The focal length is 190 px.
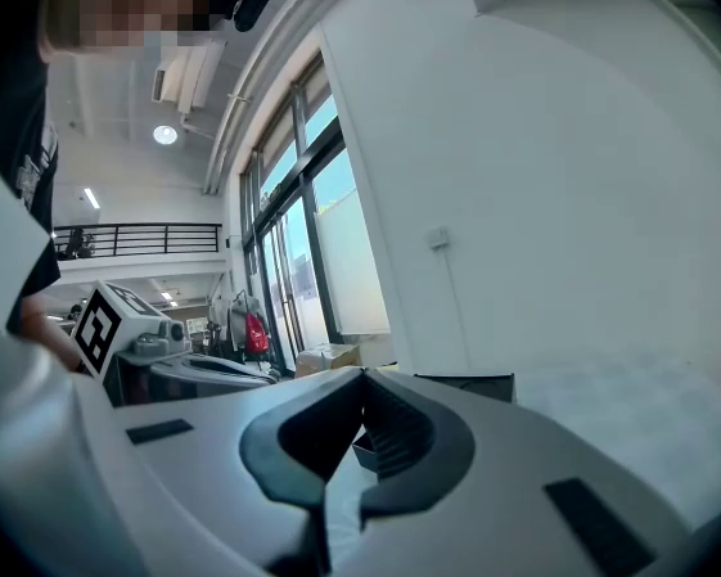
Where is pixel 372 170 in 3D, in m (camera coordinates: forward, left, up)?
(0.981, -0.061, 0.664)

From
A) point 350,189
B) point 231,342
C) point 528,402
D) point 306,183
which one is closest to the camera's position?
point 528,402

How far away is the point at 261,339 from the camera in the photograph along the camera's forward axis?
8.398 ft

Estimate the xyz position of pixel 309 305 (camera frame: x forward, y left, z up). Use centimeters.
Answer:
(213.3, 57.0, -18.8)

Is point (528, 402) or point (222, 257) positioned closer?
point (528, 402)

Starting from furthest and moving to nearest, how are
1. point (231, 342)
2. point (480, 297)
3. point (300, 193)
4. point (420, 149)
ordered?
point (231, 342) → point (300, 193) → point (420, 149) → point (480, 297)

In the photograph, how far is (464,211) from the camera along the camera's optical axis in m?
0.697

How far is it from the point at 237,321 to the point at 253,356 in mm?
554

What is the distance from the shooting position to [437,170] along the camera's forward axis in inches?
29.13

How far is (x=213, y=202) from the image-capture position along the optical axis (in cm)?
405.1

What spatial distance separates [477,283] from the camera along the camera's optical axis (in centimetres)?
70.5

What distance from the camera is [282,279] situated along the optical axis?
243.8 centimetres

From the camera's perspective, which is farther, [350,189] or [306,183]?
[306,183]

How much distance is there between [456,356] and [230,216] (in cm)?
442.7

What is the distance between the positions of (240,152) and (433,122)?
161.15 inches

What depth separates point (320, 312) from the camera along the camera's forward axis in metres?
1.991

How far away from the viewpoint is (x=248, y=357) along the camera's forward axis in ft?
8.338

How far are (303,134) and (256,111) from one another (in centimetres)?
155.4

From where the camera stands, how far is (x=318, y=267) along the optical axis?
1891 mm

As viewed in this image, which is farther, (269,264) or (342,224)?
(269,264)

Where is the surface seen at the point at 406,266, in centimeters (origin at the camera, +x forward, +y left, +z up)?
(91.7, -22.3, 10.5)

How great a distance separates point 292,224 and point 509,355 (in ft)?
7.810

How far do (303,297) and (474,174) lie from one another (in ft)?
6.512
